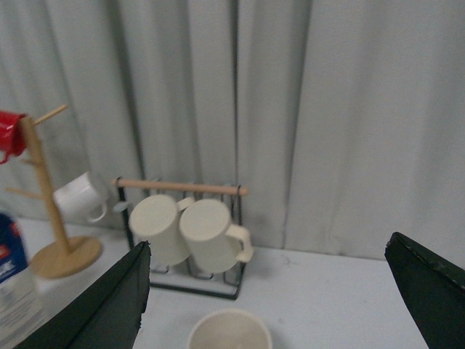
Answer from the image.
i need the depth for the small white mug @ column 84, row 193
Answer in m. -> Somewhere near 0.52 m.
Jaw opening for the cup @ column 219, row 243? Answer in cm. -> I'd say 7 cm.
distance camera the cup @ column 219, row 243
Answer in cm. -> Depth: 41 cm.
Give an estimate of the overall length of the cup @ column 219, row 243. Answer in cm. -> I make the cup @ column 219, row 243 about 12 cm.
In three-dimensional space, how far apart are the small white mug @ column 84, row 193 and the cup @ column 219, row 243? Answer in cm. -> Around 28 cm.
